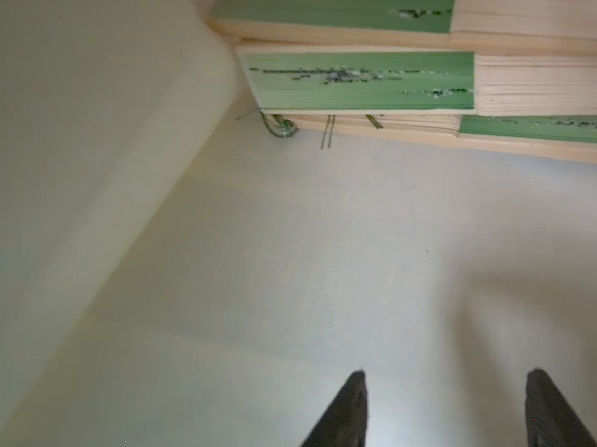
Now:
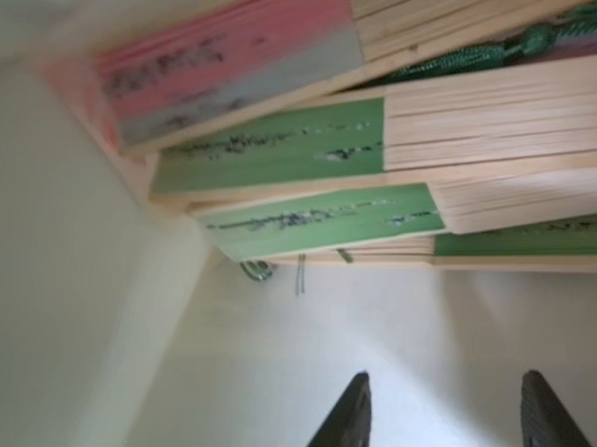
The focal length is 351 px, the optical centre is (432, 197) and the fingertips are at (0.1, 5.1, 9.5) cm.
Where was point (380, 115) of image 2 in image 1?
out of view
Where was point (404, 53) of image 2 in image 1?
out of view
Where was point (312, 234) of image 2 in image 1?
[353, 94]
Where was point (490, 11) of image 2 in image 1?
out of view
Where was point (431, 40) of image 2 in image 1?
out of view
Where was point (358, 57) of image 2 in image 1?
out of view
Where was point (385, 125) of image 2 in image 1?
out of view
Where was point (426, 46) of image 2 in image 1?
out of view
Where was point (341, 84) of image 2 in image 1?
out of view
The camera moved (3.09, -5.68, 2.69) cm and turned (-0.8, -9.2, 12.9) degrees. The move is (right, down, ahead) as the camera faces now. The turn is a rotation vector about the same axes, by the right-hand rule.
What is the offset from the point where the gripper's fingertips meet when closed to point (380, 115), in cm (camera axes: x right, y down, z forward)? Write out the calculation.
In image 1: out of view, so can't triangulate
Estimated depth ≈ 10.7 cm
Right of the camera ≈ -1.6 cm
Down from the camera ≈ -2.3 cm
Offset = (right, down, depth) - fingertips = (-1.6, -2.3, 10.7) - (0.1, 5.1, 9.5) = (-1.7, -7.4, 1.2) cm
Between the fingers? no
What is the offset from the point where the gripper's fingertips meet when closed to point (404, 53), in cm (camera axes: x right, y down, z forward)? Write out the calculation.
In image 1: out of view, so can't triangulate
Estimated depth ≈ 10.1 cm
Right of the camera ≈ -0.8 cm
Down from the camera ≈ -3.9 cm
Offset = (right, down, depth) - fingertips = (-0.8, -3.9, 10.1) - (0.1, 5.1, 9.5) = (-0.9, -9.0, 0.6) cm
Between the fingers? no
